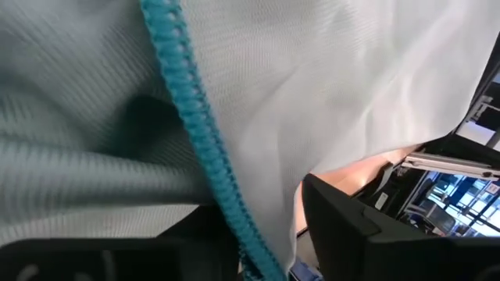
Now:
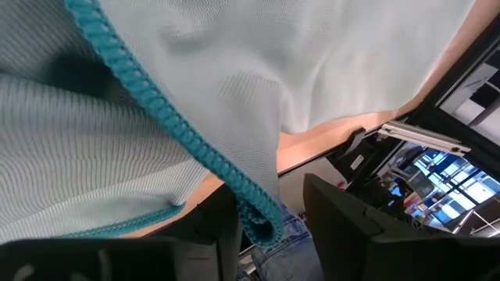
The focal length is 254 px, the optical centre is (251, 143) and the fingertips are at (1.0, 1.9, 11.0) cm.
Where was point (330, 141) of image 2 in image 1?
[361, 181]
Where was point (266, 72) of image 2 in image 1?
[326, 113]
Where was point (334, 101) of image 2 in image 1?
[386, 132]
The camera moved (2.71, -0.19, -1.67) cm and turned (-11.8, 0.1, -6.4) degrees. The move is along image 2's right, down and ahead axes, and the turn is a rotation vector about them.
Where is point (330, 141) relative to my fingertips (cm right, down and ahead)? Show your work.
Same point in image 1: (361, 181)
Lens distortion: small
Corrected for the turn = (361, 181) rotated by (11.8, -0.1, 6.4) degrees = (357, 140)
Shift in x = 357 − 330 = 27 px
Pixels from centre = 357 − 251 = 106 px
Depth = (focal length × move right − pixels from centre × move ahead) ÷ shift = (254 × 2.71 − 106 × (-1.67)) ÷ 27 = (688.34 − (-177.02)) ÷ 27 = 865.36 ÷ 27 = 32.1 cm
Right of the camera = (x − centre x) × depth ÷ focal length = (330 − 251) × 32.1 ÷ 254 = 10.0 cm
Down from the camera = (y − centre y) × depth ÷ focal length = (141 − 143) × 32.1 ÷ 254 = -0.3 cm
Offset = (right, down, depth) − fingertips = (10.0, -0.3, 32.1) − (1.0, 1.9, 11.0) = (9.0, -2.2, 21.1) cm
If I closed now, would that point be between the fingertips? no
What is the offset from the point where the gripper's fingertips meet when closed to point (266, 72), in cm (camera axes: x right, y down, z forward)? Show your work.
Same point in image 1: (326, 113)
Lens distortion: small
Corrected for the turn = (326, 113) rotated by (11.8, -0.1, 6.4) degrees = (335, 67)
Shift in x = 335 − 266 = 69 px
Pixels from centre = 335 − 251 = 84 px
Depth = (focal length × move right − pixels from centre × move ahead) ÷ shift = (254 × 2.71 − 84 × (-1.67)) ÷ 69 = (688.34 − (-140.28)) ÷ 69 = 828.62 ÷ 69 = 12.0 cm
Right of the camera = (x − centre x) × depth ÷ focal length = (266 − 251) × 12.0 ÷ 254 = 0.7 cm
Down from the camera = (y − centre y) × depth ÷ focal length = (72 − 143) × 12.0 ÷ 254 = -3.4 cm
Offset = (right, down, depth) − fingertips = (0.7, -3.4, 12.0) − (1.0, 1.9, 11.0) = (-0.3, -5.3, 1.0) cm
If I closed now, would that point be between the fingertips? no
